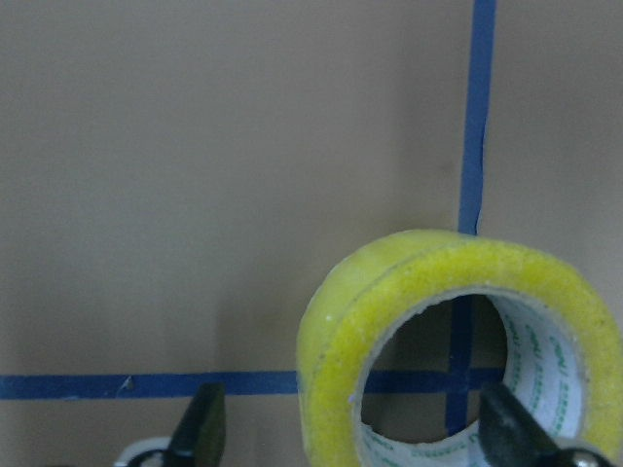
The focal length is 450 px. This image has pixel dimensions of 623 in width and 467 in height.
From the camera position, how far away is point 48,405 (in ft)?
0.575

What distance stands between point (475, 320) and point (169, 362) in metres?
0.128

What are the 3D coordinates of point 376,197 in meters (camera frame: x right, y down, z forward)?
(0.025, -0.015, 0.184)

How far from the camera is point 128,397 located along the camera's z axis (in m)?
0.179

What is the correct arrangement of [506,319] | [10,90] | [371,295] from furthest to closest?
[506,319]
[10,90]
[371,295]

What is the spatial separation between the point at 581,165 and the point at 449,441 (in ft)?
0.434

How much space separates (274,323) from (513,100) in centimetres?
13.6

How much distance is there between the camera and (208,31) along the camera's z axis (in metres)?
0.171

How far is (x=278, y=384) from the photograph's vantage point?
0.610 ft

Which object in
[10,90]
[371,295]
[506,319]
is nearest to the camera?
[371,295]

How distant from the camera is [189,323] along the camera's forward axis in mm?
179

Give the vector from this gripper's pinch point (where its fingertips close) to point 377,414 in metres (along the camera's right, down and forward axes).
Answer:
(0.014, 0.019, 0.032)

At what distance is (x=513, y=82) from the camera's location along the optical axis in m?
0.187

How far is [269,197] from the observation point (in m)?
0.179

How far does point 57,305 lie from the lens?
173 mm

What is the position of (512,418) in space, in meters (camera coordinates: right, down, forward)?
(0.054, 0.051, 0.123)

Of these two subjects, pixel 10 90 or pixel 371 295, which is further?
pixel 10 90

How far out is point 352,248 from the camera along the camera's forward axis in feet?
0.607

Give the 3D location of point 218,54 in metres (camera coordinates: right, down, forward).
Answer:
(-0.037, -0.068, 0.172)

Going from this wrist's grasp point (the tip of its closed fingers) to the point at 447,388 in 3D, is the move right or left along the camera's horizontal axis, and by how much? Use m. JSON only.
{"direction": "right", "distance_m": 0.045}

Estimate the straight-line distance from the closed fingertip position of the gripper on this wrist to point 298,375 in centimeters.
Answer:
2.8

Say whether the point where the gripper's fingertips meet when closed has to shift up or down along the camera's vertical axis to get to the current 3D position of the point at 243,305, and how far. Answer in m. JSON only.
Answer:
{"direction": "up", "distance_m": 0.029}

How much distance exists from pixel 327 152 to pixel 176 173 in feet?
0.195

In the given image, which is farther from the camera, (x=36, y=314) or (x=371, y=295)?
(x=36, y=314)

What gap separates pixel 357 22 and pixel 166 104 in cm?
8.1

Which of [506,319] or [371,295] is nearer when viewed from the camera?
[371,295]

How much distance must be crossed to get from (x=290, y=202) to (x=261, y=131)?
30mm
